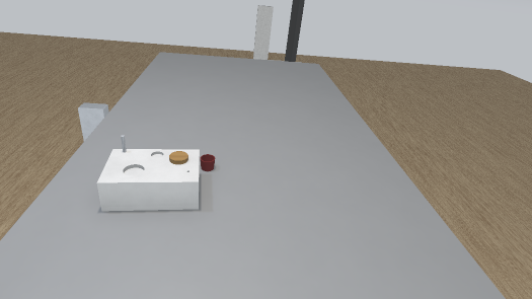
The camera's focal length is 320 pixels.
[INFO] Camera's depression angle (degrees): 30 deg
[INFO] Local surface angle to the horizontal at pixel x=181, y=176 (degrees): 1 deg
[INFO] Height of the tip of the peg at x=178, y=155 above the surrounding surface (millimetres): 8 mm
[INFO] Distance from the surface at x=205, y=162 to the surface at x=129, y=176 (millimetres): 160 mm
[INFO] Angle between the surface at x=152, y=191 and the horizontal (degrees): 90 deg
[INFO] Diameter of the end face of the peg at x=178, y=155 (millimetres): 33 mm
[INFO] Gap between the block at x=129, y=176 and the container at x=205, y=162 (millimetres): 13 mm
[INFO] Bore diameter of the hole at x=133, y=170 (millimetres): 34 mm
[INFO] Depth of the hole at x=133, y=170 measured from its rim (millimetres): 7 mm
